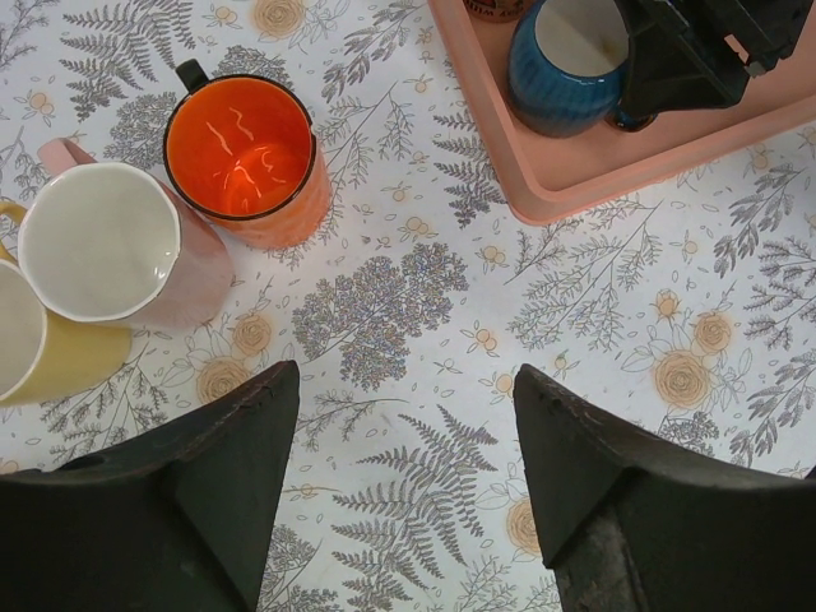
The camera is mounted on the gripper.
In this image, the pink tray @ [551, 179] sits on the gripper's right.
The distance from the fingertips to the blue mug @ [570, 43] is 25.3 centimetres.
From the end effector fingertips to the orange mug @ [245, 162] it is 27.0 centimetres.
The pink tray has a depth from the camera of 35.6 centimetres.
